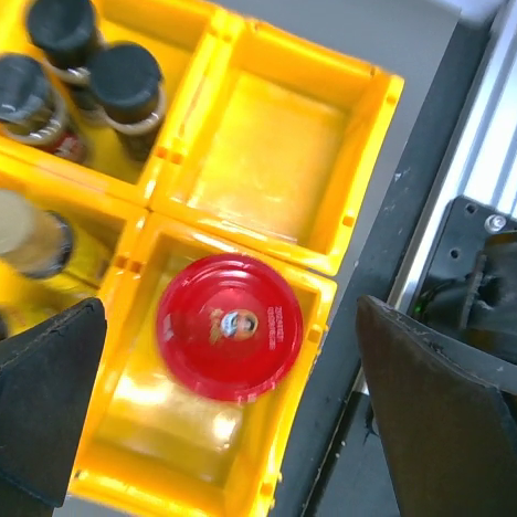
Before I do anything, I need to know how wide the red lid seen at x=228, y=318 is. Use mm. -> Around 63 mm across.
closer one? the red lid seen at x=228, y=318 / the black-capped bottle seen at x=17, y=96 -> The red lid is closer to the camera.
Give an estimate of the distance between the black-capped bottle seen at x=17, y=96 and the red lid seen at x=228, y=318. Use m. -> ~0.164 m
